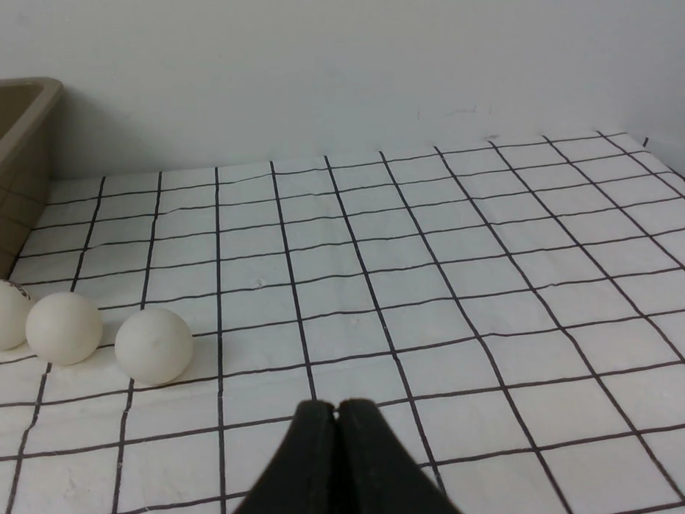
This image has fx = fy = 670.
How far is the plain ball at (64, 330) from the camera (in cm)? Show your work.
Real span ≈ 4.0 cm
Edge pixels: (64, 292), (64, 364)
Span in pixels = 364 − 292 = 72 px
Depth = focal length × real span ÷ span in pixels = 670 × 4.0 ÷ 72 = 37.2 cm
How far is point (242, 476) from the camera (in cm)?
30.5
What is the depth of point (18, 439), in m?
0.336
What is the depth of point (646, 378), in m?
0.337
